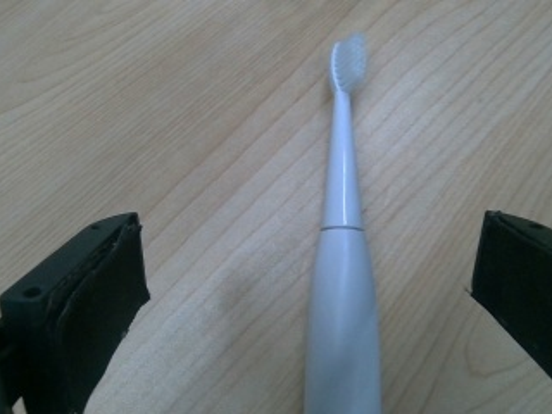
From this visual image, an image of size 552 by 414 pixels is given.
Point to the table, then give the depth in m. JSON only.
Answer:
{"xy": [75, 104], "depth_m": 0.178}

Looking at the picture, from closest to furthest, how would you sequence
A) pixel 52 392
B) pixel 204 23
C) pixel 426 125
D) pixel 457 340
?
pixel 52 392 → pixel 457 340 → pixel 426 125 → pixel 204 23

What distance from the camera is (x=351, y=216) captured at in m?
0.136

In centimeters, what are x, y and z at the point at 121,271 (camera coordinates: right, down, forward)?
(-3.5, 1.4, 8.3)

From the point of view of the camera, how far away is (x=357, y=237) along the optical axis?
13.5 cm

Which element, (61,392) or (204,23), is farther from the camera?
(204,23)

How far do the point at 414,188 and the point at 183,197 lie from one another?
3.79 inches

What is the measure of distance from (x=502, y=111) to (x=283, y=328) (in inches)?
5.00

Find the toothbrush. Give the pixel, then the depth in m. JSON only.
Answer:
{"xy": [344, 285], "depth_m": 0.130}

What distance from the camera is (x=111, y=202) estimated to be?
0.535 feet

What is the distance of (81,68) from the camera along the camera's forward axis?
0.603 feet

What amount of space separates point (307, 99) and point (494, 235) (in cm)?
10.3

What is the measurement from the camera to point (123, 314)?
0.276 ft

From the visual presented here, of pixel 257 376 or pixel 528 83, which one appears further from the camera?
pixel 528 83

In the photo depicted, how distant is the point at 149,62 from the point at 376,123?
112 millimetres

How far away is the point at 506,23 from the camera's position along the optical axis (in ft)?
0.552

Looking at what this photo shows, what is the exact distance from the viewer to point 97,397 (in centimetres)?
14.2

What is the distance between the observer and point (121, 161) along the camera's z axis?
0.168 metres

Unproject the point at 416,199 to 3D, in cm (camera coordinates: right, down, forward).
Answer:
(5.6, -0.3, 15.1)
